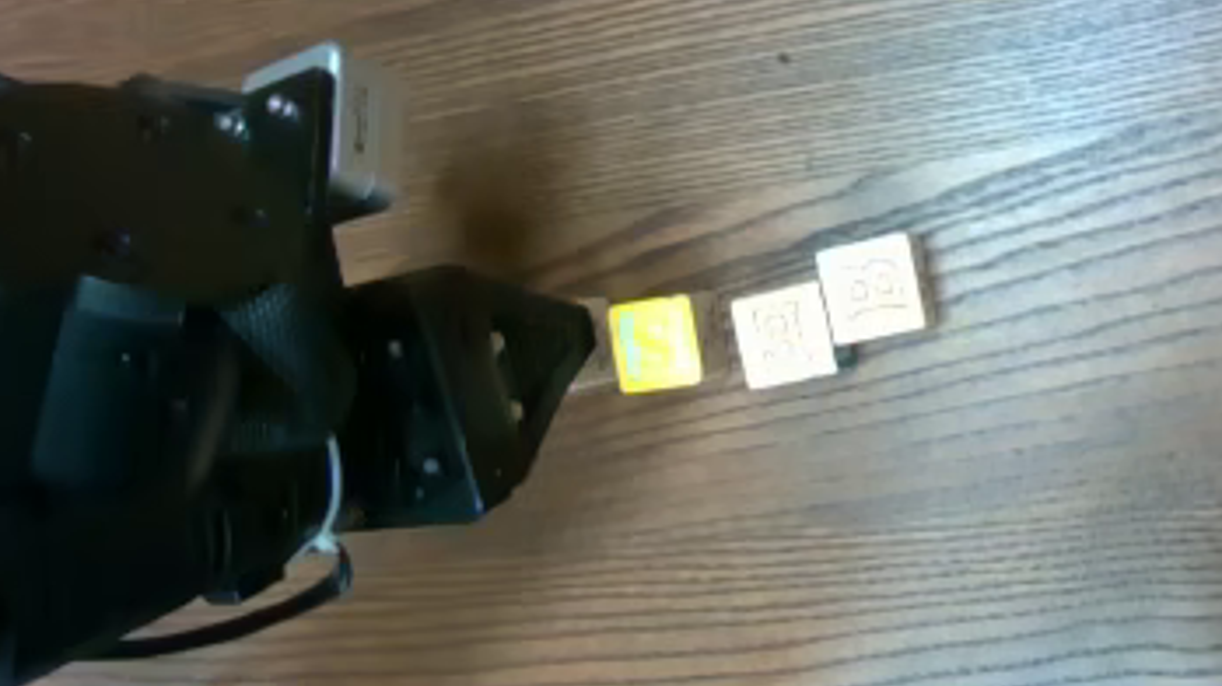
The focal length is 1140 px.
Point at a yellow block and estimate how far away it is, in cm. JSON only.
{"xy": [649, 323], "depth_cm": 38.1}
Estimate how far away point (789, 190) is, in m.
0.389
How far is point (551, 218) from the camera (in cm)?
41.8
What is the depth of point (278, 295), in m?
0.204
